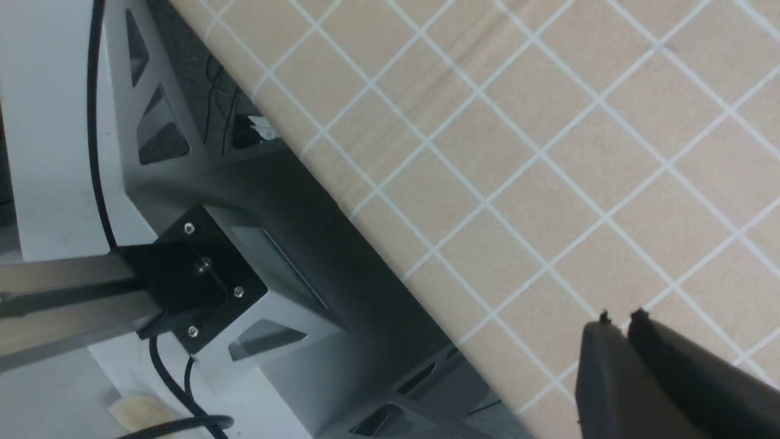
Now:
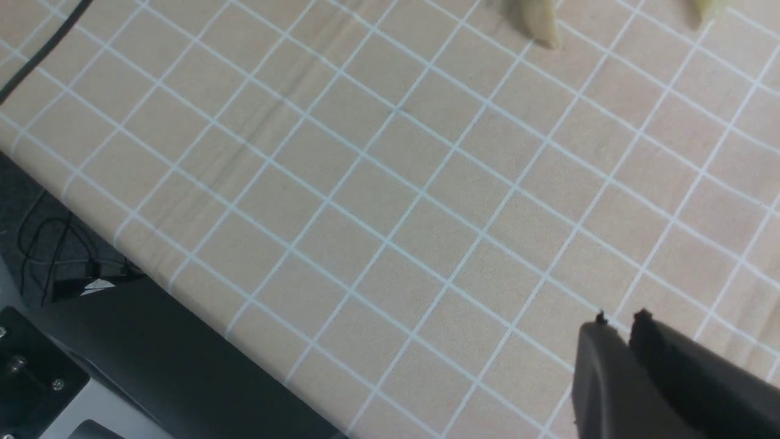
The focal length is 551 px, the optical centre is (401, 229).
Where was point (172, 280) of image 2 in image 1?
[355, 211]
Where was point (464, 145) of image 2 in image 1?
[744, 110]
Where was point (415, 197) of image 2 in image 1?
[657, 170]
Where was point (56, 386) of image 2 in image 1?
[237, 293]
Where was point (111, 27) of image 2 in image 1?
out of view
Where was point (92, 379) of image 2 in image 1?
[270, 290]
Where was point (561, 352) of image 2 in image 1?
out of view
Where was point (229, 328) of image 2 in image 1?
[407, 274]
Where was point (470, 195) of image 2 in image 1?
[733, 180]
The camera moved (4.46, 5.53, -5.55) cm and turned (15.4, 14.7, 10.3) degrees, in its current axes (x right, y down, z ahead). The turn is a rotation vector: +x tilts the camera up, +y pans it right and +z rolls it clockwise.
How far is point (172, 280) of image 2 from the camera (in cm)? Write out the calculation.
Match in image 1: (355, 211)
Lens distortion: small
Corrected for the turn = (355, 211) rotated by (-15.4, -14.7, -10.3) degrees = (214, 388)
Shift in y = 388 - 280 = 108 px
Pixels from centre = 388 - 229 = 159 px
Depth = (focal length * move down - pixels from centre * move ahead) / shift = (551 * 5.53 - 159 * (-5.55)) / 108 = (3047.03 - (-882.45)) / 108 = 3929.48 / 108 = 36.4 cm
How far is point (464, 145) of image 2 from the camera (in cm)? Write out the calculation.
Match in image 1: (744, 110)
Lens distortion: small
Corrected for the turn = (744, 110) rotated by (-15.4, -14.7, -10.3) degrees = (555, 225)
Shift in x = 555 - 464 = 91 px
Pixels from centre = 555 - 401 = 154 px
Depth = (focal length * move right - pixels from centre * move ahead) / shift = (551 * 4.46 - 154 * (-5.55)) / 91 = (2457.46 - (-854.7)) / 91 = 3312.16 / 91 = 36.4 cm
